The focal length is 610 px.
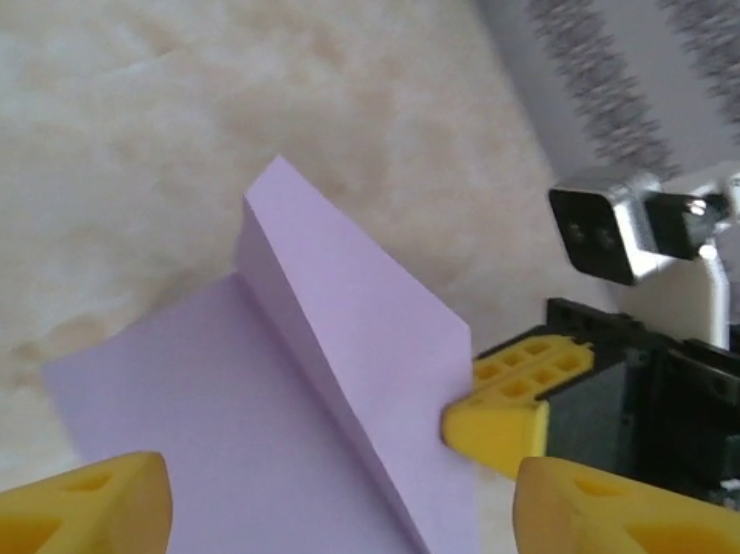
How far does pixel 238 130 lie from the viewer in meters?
0.360

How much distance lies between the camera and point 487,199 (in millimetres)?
565

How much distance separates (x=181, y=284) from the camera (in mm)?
288

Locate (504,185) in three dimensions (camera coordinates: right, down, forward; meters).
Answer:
(0.132, -0.090, 0.605)

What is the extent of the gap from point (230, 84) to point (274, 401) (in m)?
0.202

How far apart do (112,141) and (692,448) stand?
283 mm

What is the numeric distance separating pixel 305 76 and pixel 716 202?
0.297 metres

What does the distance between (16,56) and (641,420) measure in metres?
0.313

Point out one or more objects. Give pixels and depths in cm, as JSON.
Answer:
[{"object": "table", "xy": [363, 121], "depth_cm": 46.6}, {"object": "paper", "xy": [240, 460], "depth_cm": 26.7}]

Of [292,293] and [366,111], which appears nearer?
[292,293]

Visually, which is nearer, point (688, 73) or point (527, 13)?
point (688, 73)

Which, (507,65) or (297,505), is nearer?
(297,505)

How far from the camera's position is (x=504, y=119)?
67.5 cm

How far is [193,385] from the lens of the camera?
269 millimetres

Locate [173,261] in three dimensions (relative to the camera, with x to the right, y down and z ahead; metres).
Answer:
(-0.095, -0.008, 0.291)

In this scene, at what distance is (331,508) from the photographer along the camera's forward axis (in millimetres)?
261

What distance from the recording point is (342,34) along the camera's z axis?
49.5 cm

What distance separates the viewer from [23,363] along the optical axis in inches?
8.79
